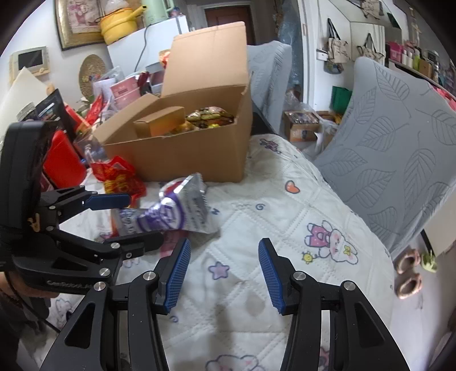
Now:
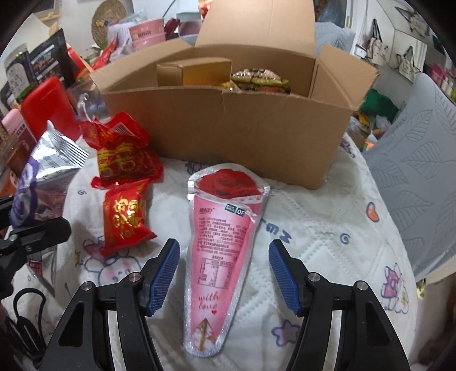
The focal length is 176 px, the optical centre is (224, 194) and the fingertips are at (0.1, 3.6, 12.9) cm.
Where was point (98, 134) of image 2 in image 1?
[103, 171]
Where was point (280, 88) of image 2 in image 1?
[221, 118]
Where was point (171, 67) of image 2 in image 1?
[142, 123]
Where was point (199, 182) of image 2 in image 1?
[165, 191]
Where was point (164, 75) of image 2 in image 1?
[138, 128]
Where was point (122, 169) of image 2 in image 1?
[120, 191]
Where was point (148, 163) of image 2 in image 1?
[136, 186]
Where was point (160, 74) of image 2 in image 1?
[136, 127]
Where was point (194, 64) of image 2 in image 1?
[156, 119]
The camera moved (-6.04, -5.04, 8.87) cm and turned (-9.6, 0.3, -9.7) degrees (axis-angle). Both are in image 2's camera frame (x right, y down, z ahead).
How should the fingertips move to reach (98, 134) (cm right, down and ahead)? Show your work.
Same point in image 1: (103, 171)
Lens distortion: too large to triangulate
Depth by eye ≈ 14.5 cm
Right of the camera ≈ -13.5 cm
Down from the camera ≈ -6.5 cm
Offset = (right, down, depth) − fingertips = (-13.5, -6.5, 14.5) − (0.1, 3.6, 12.9) = (-13.6, -10.1, 1.6) cm
Between the fingers? no
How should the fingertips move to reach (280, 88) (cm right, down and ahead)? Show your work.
Same point in image 1: (221, 118)
Lens distortion: too large to triangulate
Depth by eye ≈ 21.1 cm
Right of the camera ≈ 8.0 cm
Down from the camera ≈ -15.4 cm
Offset = (right, down, depth) − fingertips = (8.0, -15.4, 21.1) − (0.1, 3.6, 12.9) = (7.9, -19.0, 8.2) cm
Between the fingers? no
